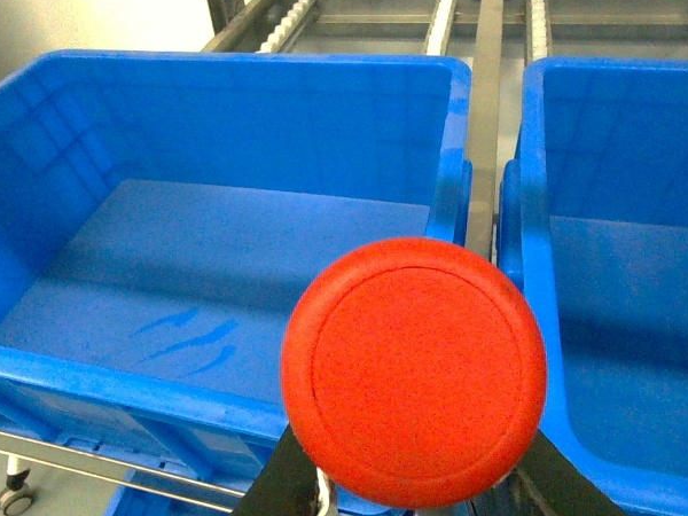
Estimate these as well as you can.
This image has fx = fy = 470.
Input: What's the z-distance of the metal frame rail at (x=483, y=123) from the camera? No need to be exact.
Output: About 56 centimetres.
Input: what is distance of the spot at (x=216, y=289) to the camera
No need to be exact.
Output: About 45 centimetres.
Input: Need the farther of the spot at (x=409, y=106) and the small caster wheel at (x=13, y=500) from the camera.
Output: The small caster wheel at (x=13, y=500).
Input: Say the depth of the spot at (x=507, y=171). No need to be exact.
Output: About 33 centimetres.
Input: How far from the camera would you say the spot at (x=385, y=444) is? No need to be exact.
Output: About 6 centimetres.
